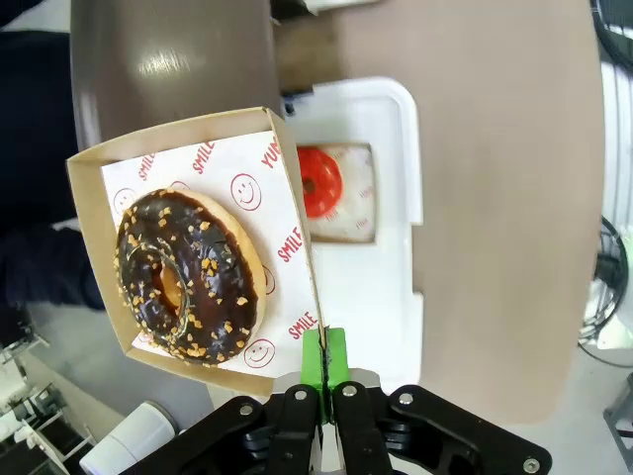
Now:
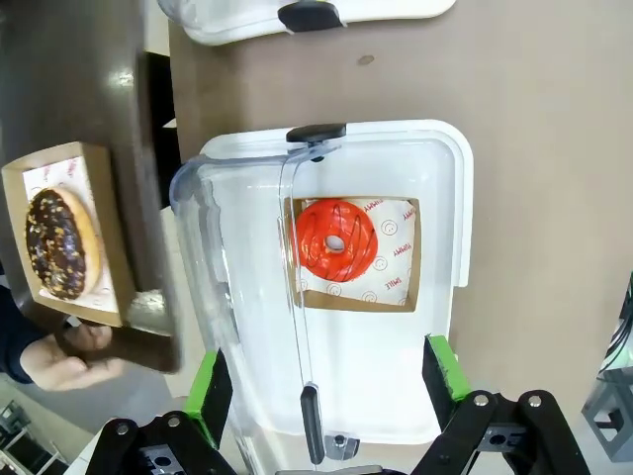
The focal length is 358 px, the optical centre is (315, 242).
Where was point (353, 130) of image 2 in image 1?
[319, 89]
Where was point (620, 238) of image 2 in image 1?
[580, 182]
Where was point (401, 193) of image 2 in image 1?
[356, 139]
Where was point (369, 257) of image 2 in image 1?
[333, 193]
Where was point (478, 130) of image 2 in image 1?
[423, 84]
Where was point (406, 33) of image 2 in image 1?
[361, 13]
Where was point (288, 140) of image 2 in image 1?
hidden
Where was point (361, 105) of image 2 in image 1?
[327, 72]
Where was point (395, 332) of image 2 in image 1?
[364, 267]
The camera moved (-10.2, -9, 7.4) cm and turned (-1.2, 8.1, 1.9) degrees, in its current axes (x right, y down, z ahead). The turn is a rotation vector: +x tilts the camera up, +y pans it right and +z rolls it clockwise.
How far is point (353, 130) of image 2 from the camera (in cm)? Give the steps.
Same point in image 1: (319, 89)
Lens distortion: too large to triangulate
Estimated depth ≈ 34.4 cm
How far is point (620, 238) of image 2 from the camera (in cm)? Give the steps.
Same point in image 1: (580, 182)
Lens distortion: too large to triangulate
Estimated depth ≈ 33.0 cm
